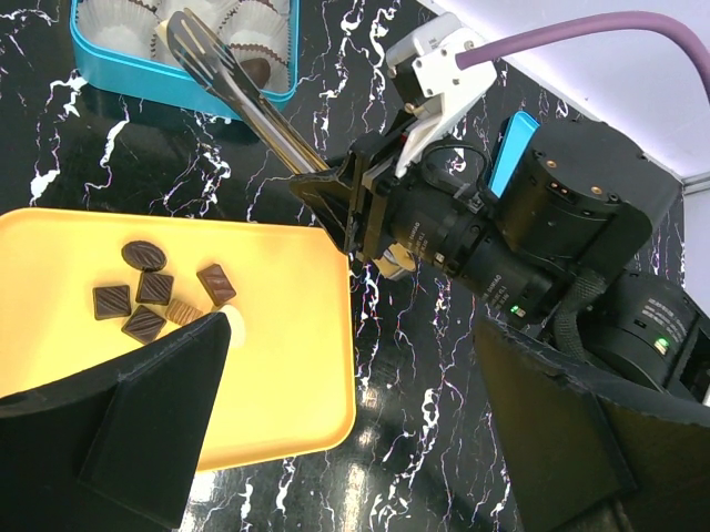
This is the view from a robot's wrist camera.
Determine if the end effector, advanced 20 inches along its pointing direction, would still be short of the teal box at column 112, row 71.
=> No.
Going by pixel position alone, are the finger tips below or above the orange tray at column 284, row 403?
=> Above.
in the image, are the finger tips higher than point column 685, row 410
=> Yes.
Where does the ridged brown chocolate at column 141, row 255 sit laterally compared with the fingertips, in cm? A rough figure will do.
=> 18 centimetres to the left.
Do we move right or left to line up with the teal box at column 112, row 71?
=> Left.
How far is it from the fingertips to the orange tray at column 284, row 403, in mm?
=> 297 millimetres.
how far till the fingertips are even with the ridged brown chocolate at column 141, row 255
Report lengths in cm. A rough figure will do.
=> 16 centimetres.
